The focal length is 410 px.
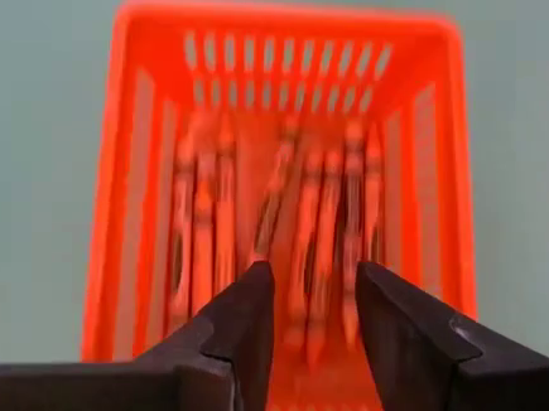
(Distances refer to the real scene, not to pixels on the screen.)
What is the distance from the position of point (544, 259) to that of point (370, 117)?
11.0cm

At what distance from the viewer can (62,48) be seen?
0.723ft

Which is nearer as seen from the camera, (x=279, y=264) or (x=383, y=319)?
(x=383, y=319)

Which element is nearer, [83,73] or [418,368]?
[418,368]

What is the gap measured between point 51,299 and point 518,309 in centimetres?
21.9

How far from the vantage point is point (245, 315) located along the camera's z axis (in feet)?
0.24

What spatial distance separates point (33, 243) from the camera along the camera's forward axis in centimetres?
19.5

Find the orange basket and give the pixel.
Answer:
[280, 56]

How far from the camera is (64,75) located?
0.22m

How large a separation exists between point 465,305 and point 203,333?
0.10 meters

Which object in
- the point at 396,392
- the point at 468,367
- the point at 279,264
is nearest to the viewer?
the point at 468,367

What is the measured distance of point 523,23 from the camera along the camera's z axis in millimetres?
215

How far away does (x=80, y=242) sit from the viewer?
0.640 feet

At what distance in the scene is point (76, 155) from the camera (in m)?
0.21

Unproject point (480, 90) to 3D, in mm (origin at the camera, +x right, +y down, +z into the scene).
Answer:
(106, -59, 209)

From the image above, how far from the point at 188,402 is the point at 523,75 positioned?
0.24 m

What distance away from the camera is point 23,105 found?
0.21m

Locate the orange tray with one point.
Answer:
(134, 130)

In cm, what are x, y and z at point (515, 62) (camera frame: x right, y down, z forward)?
(12.6, -7.5, 21.2)
